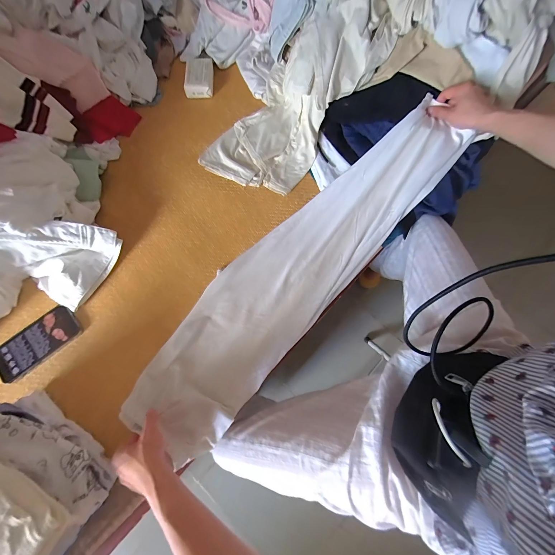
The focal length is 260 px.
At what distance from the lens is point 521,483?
0.640 feet

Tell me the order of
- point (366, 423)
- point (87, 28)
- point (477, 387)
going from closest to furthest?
point (477, 387) < point (366, 423) < point (87, 28)

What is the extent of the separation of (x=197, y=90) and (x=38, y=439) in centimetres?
75.4

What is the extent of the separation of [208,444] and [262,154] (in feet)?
1.921

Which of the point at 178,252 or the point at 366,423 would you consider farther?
the point at 178,252

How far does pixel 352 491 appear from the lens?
1.264 ft

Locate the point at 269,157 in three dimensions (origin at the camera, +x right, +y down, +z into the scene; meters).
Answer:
(-0.018, -0.273, 0.589)

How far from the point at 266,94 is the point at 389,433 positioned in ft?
2.486

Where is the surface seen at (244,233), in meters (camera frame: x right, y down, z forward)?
(-0.070, -0.095, 0.555)

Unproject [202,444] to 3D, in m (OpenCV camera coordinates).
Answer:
(-0.127, 0.279, 0.434)

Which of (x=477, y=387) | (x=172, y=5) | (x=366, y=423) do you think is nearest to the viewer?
(x=477, y=387)

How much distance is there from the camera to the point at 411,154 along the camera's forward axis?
518mm

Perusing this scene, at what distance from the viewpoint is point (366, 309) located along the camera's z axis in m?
0.964

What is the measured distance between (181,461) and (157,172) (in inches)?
22.73

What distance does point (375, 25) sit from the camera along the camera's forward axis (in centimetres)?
49.2

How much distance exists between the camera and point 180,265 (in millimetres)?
532

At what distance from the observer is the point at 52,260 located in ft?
1.592

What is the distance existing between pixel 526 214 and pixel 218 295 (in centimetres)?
93.0

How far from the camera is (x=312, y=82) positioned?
1.721 feet

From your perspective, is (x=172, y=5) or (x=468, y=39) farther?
(x=172, y=5)

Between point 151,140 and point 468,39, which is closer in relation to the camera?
point 468,39

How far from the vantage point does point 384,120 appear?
0.522 metres

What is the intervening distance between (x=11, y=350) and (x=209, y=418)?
38.2 cm
